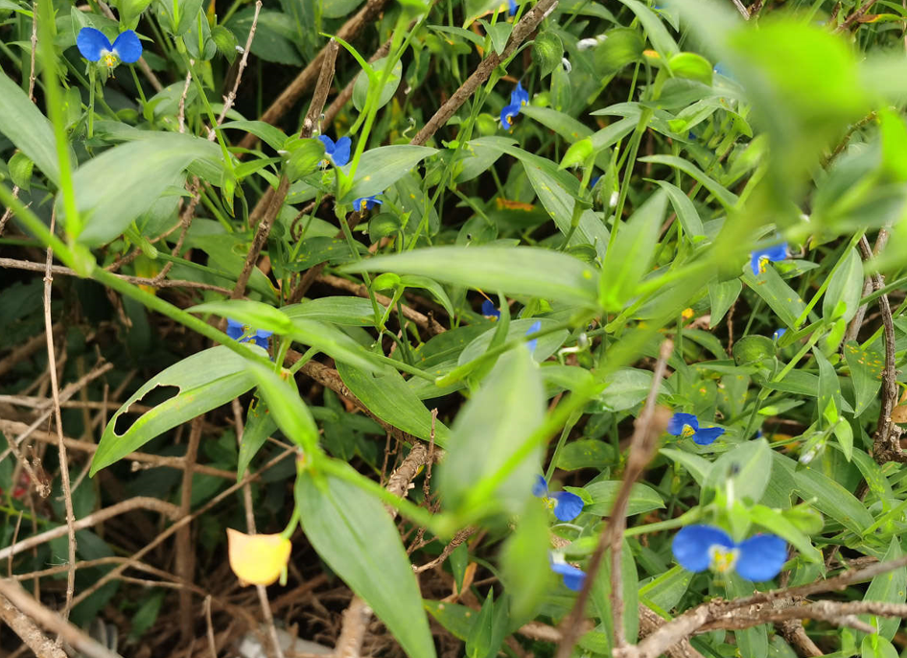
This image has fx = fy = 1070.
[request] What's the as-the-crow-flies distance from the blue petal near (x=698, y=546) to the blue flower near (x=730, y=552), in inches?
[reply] approx 0.4 inches
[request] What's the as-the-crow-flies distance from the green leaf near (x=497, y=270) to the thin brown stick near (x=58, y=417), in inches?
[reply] approx 6.5 inches
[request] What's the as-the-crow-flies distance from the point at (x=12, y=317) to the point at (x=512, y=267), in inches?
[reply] approx 11.6 inches
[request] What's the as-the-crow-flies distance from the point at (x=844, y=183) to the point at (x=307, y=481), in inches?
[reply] approx 4.7 inches
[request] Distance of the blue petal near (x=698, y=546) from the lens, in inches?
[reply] Looks like 8.9 inches.
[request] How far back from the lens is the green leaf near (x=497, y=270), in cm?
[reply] Roughly 20.9 centimetres.
